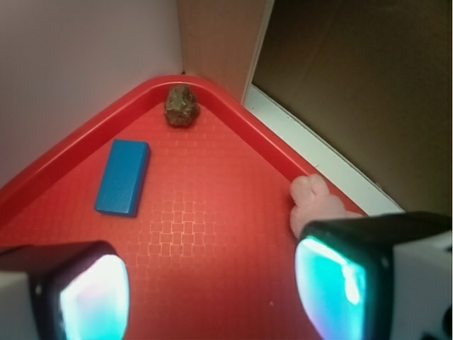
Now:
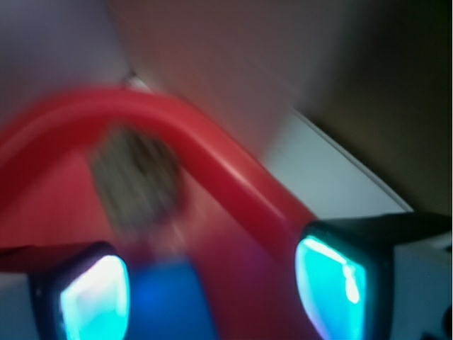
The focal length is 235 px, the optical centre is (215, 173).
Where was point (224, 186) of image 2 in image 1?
[225, 113]
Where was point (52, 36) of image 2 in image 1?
[159, 53]
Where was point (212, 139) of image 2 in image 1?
[221, 94]
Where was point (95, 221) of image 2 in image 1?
[171, 128]
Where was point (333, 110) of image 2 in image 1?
[273, 86]
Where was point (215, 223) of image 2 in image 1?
[222, 130]
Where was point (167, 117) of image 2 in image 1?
[203, 86]
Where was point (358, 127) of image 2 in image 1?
[284, 92]
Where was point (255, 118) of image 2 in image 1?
[235, 81]
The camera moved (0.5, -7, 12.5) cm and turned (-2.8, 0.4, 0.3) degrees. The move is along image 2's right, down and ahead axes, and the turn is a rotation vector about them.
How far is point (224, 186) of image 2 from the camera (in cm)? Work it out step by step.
Same point in image 1: (225, 113)
Lens distortion: small
Corrected for the turn = (225, 113) rotated by (2.8, -0.4, -0.3) degrees = (223, 101)
Disparity in y = 101 - 186 = -85 px
Pixels from centre = 101 - 173 = -72 px
Depth = (focal length * move down - pixels from centre * move ahead) / disparity = (235 * (-7) - (-72) * 12.5) / (-85) = (-1645 - (-900)) / (-85) = -745 / (-85) = 8.8 cm
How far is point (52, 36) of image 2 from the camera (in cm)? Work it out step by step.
Same point in image 1: (159, 53)
Lens distortion: too large to triangulate
Depth by eye ~ 7.6 cm
